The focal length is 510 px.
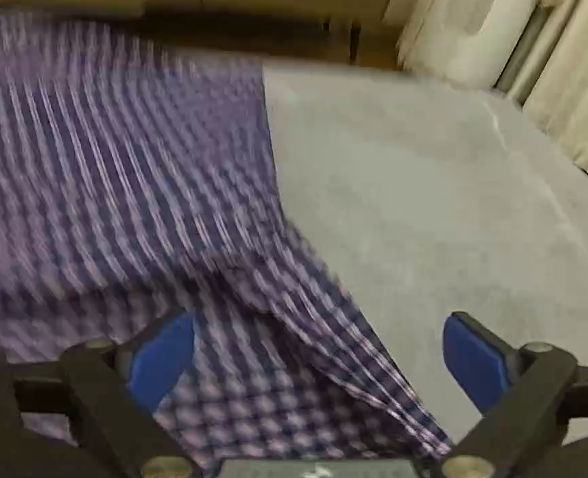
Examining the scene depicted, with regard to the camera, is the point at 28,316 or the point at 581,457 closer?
the point at 581,457

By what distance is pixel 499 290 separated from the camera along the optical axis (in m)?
0.308

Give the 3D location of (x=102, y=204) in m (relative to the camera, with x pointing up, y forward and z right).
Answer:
(0.016, 0.247, -0.097)

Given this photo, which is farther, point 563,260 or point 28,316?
point 563,260

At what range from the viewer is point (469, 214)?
362 mm

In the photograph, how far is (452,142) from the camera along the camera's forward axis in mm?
438

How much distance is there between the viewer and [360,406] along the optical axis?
0.709 ft

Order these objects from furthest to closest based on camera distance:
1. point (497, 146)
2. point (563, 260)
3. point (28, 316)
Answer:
point (497, 146) > point (563, 260) > point (28, 316)

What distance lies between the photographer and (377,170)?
0.365 metres

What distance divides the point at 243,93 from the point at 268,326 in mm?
191

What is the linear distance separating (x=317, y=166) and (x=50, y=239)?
18.8 cm

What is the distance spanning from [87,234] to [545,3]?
1.747 meters

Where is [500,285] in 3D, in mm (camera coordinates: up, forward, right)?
(-31, 312, 133)

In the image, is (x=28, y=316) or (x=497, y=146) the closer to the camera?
(x=28, y=316)

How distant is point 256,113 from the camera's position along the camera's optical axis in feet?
1.146

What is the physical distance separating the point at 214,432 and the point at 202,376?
0.027m

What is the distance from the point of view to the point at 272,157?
1.061 ft

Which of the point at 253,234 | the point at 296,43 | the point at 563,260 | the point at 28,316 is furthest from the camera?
the point at 296,43

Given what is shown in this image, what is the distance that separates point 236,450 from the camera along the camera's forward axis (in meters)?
0.191

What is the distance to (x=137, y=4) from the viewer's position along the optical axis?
115.9 centimetres

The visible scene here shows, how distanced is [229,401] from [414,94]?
1.260 ft

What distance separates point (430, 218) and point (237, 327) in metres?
0.172

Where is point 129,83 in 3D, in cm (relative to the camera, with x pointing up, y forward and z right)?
(10.3, 32.2, -11.2)
